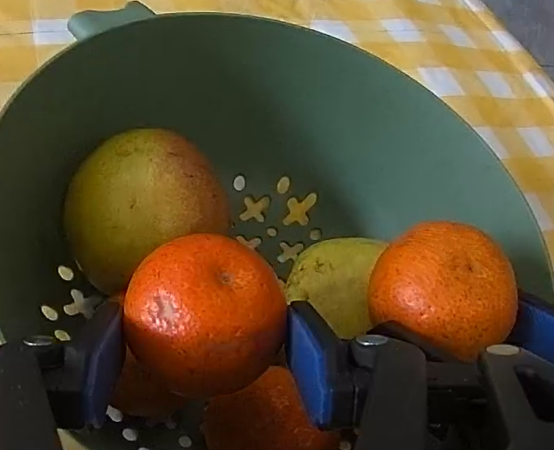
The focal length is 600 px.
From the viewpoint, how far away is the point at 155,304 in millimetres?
137

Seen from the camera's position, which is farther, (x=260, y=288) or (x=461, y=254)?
(x=461, y=254)

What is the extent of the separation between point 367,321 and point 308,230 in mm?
94

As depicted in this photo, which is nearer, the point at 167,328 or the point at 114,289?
the point at 167,328

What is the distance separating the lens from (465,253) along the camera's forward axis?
0.552 ft

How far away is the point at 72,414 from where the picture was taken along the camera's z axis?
0.10m

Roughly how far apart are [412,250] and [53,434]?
0.399 feet

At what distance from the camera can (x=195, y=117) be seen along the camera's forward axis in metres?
0.25

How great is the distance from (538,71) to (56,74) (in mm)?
427

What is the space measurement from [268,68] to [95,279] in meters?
0.12

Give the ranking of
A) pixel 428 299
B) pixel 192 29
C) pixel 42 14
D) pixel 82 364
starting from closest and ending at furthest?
pixel 82 364 < pixel 428 299 < pixel 192 29 < pixel 42 14

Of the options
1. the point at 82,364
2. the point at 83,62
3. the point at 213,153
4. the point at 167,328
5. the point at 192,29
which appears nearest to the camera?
the point at 82,364

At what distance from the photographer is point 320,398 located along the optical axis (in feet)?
0.35

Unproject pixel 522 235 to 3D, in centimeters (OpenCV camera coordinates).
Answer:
(9.5, 0.5, 22.0)

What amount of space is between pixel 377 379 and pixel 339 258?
12.2cm

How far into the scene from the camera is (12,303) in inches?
6.03

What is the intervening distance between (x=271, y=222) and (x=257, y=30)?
90 millimetres

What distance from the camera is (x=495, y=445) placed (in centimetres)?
8.1

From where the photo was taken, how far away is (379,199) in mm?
274

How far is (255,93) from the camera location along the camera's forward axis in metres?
0.26

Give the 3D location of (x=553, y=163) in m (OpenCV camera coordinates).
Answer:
(0.198, -0.040, 0.395)

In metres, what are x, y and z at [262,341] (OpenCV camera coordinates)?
(-0.003, 0.027, 0.140)

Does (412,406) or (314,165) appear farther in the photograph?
(314,165)
